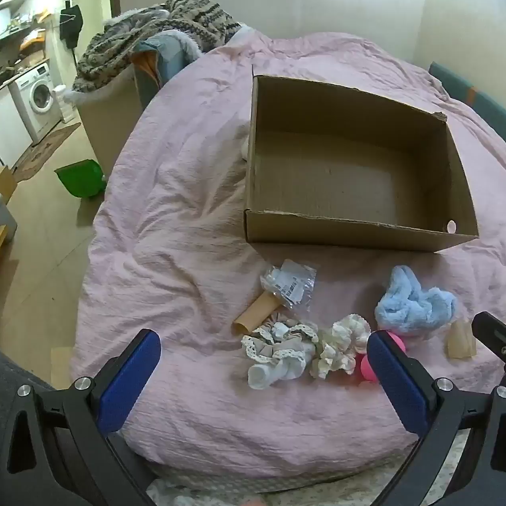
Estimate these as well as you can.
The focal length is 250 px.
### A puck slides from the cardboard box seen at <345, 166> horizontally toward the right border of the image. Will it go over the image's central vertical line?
no

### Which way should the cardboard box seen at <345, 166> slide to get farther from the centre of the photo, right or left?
right

